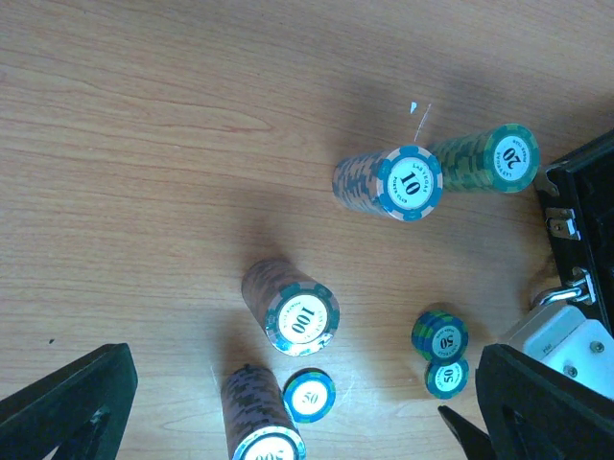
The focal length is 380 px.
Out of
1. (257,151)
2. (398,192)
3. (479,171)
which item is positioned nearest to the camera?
(398,192)

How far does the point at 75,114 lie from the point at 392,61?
20.3 centimetres

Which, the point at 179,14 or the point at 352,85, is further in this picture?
the point at 352,85

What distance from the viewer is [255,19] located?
0.755 ft

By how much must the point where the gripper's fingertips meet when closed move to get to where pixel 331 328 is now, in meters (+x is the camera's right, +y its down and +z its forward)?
(0.014, 0.016, 0.100)

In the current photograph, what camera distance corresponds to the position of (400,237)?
0.277 metres

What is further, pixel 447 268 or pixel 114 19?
pixel 447 268

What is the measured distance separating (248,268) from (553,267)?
0.264 metres

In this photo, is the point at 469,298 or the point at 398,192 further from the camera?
the point at 469,298

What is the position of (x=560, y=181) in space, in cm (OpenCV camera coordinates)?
(19.5, -3.8, 28.1)

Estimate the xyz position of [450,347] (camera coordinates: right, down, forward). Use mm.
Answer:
(112, 88, 285)

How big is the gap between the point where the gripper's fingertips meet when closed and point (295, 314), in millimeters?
92

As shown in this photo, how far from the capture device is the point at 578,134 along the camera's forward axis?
0.313 metres

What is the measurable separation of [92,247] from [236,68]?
13.8 centimetres

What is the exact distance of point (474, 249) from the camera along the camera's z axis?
0.976 feet

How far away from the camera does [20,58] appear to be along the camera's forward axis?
199 mm

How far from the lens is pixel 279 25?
23.4cm

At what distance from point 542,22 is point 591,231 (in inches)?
6.55

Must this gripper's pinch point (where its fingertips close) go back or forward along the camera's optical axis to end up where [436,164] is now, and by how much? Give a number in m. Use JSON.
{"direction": "forward", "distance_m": 0.105}

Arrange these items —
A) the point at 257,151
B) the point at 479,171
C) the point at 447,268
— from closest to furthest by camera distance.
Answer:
the point at 479,171, the point at 257,151, the point at 447,268

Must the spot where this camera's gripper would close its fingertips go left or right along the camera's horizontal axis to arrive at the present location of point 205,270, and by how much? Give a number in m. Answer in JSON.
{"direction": "left", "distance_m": 0.063}

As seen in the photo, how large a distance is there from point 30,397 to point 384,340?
251 mm

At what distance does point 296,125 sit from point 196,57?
0.073m

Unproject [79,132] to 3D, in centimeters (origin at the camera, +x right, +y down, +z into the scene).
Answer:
(-12.7, -5.6, 21.0)

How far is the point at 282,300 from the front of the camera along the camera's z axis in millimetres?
185

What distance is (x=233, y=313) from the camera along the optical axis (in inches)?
9.77

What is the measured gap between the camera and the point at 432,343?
11.02 inches
